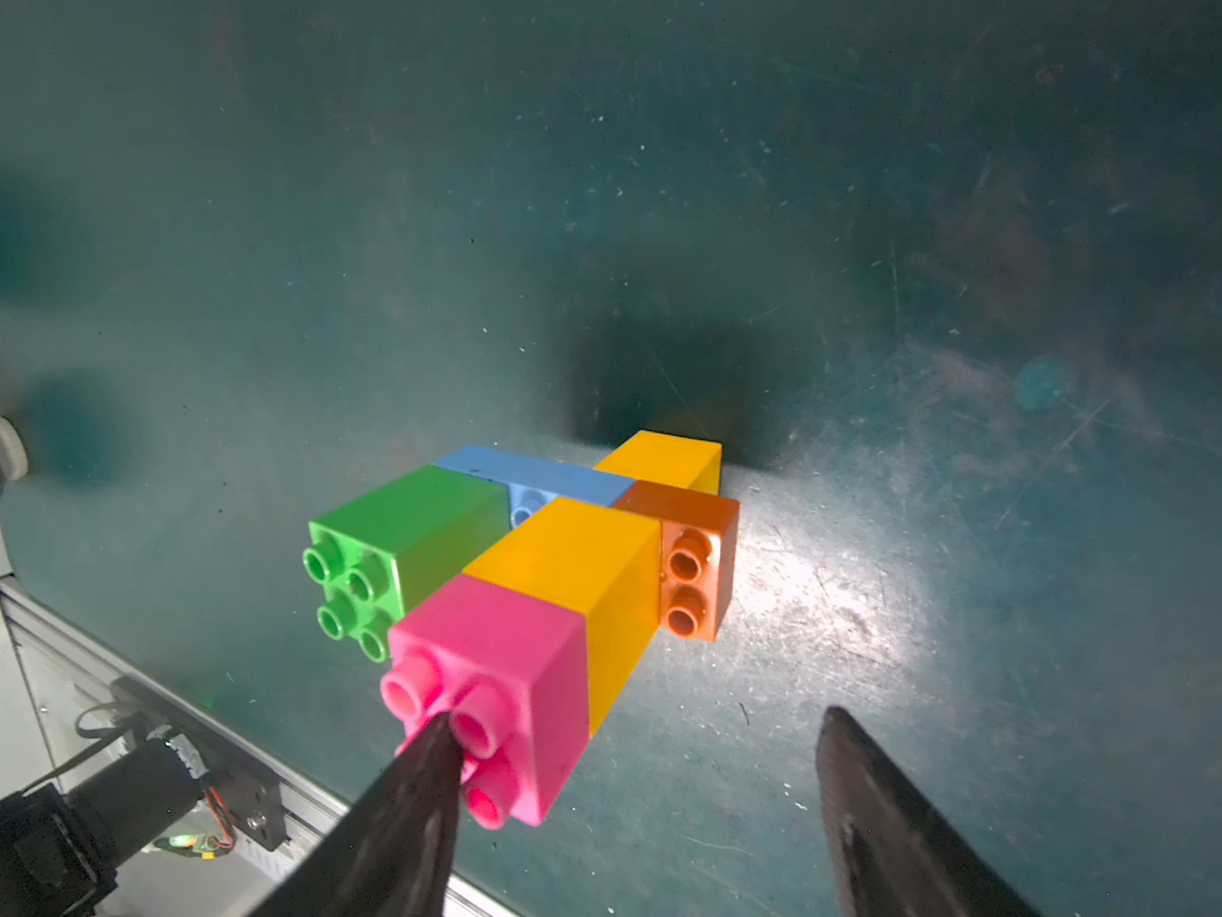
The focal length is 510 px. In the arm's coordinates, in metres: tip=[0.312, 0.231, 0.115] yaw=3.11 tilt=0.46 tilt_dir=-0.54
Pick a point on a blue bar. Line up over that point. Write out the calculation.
Blue bar: at (533, 468)
Going straight down, the gripper lands at: (684, 635)
Gap right in the image ≈ -0.051 m
Gap up in the image ≈ 0.031 m
Image right, in the arm's axes = (cos(yaw), sin(yaw)) = (cos(3.11), sin(3.11)) = (-1.000, 0.032)
Image up, in the arm's axes = (-sin(yaw), cos(yaw)) = (-0.032, -1.000)
Move = gap right * image right + gap up * image up = -0.051 * (-1.000, 0.032) + 0.031 * (-0.032, -1.000) = (0.050, -0.033) m
Goal = tip + move = (0.312, 0.231) + (0.050, -0.033) = (0.362, 0.198) m
Length of the move = sqrt(0.050^2 + (-0.033)^2) = 0.060 m
Already lined up (within 0.02 m)? 0.060 >= 0.02, so no
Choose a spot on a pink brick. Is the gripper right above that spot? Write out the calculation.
Pink brick: at (510, 659)
Going straight down, the gripper lands at: (684, 635)
Gap right in the image ≈ -0.015 m
Gap up in the image ≈ 0.022 m (measured parallel to the ground, though from here the point appears below the landing spot)
Image right, in the arm's axes = (cos(yaw), sin(yaw)) = (cos(3.11), sin(3.11)) = (-1.000, 0.032)
Image up, in the arm's axes = (-sin(yaw), cos(yaw)) = (-0.032, -1.000)
Move = gap right * image right + gap up * image up = -0.015 * (-1.000, 0.032) + 0.022 * (-0.032, -1.000) = (0.014, -0.022) m
Goal = tip + move = (0.312, 0.231) + (0.014, -0.022) = (0.326, 0.209) m
Length of the move = sqrt(0.014^2 + (-0.022)^2) = 0.026 m
Lined up (within 0.02 m)? 0.026 >= 0.02, so no
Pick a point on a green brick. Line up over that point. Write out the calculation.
Green brick: at (422, 517)
Going straight down, the gripper lands at: (684, 635)
Gap right in the image ≈ -0.062 m
Gap up in the image ≈ 0.026 m
Image right, in the arm's axes = (cos(yaw), sin(yaw)) = (cos(3.11), sin(3.11)) = (-1.000, 0.032)
Image up, in the arm's axes = (-sin(yaw), cos(yaw)) = (-0.032, -1.000)
Move = gap right * image right + gap up * image up = -0.062 * (-1.000, 0.032) + 0.026 * (-0.032, -1.000) = (0.061, -0.028) m
Goal = tip + move = (0.312, 0.231) + (0.061, -0.028) = (0.373, 0.203) m
Length of the move = sqrt(0.061^2 + (-0.028)^2) = 0.067 m
Already lined up (within 0.02 m)? 0.067 >= 0.02, so no
